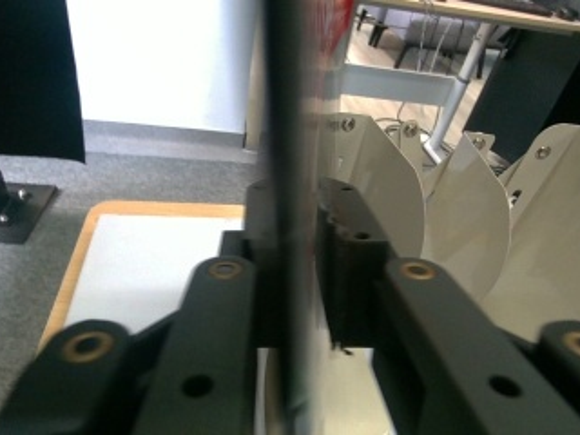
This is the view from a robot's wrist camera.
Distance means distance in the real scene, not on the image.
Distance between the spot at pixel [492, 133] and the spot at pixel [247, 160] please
1.22 meters
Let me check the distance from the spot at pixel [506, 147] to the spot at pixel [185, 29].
1.52 meters
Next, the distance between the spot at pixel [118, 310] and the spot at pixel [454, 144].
2.29 meters
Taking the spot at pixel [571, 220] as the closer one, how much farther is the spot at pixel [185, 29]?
1.17 meters
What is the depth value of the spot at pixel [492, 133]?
1.97 meters
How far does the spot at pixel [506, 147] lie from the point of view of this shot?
1.89 meters
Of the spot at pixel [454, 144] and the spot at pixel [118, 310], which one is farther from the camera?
the spot at pixel [454, 144]
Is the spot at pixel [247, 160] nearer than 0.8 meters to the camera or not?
no
